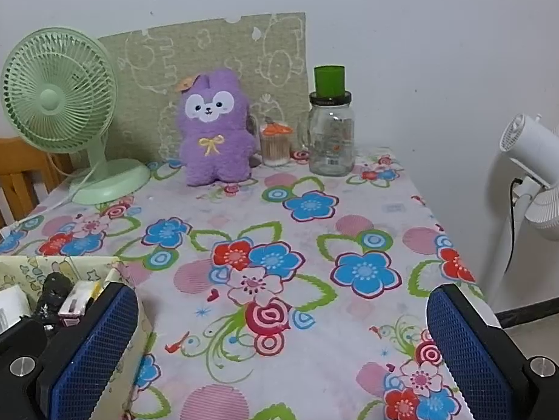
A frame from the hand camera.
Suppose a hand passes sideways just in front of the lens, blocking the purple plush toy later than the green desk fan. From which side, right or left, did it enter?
left

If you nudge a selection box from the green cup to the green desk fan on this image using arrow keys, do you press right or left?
left

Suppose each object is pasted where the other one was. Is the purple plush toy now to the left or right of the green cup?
right

